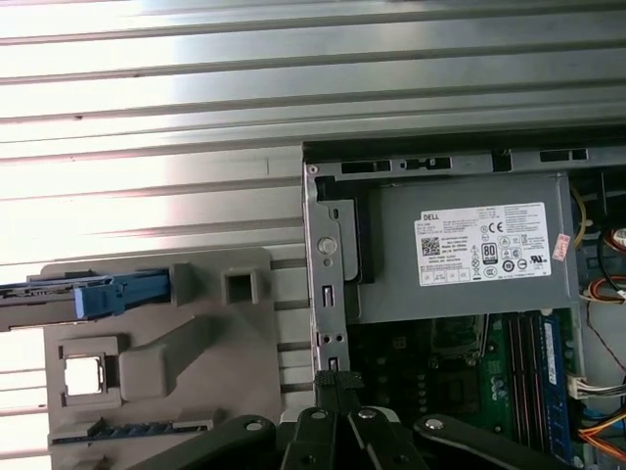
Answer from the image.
The surface at (543, 365) has a depth from the camera of 35.1 cm.
The range from the camera to the surface at (303, 340) is 37.4 cm.
Of the surface at (341, 129) and the surface at (338, 348), the camera is farther from the surface at (341, 129).
The surface at (437, 322) sits 34.6 cm from the camera.
